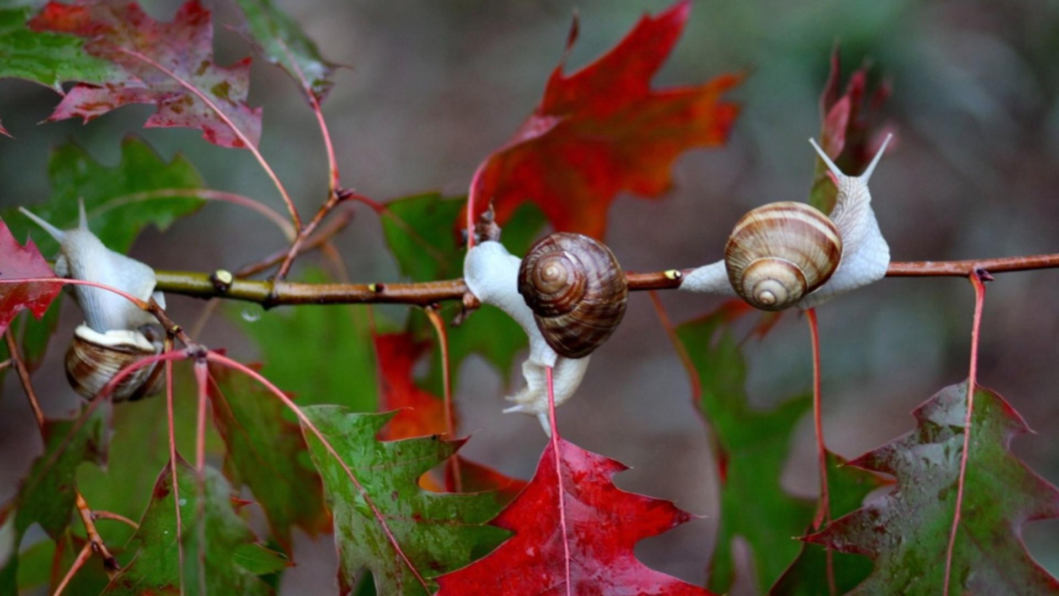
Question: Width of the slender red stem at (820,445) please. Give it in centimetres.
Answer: About 0.2 centimetres across.

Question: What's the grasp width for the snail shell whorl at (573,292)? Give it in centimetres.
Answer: Approximately 2.8 centimetres.

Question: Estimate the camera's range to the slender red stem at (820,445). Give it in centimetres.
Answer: Its depth is about 30.9 centimetres.

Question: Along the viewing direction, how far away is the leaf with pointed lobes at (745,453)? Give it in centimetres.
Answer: The leaf with pointed lobes at (745,453) sits about 36.7 centimetres away.

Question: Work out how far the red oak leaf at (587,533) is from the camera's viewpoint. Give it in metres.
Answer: Around 0.270 metres.

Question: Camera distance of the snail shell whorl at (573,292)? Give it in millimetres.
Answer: 292 millimetres, roughly.

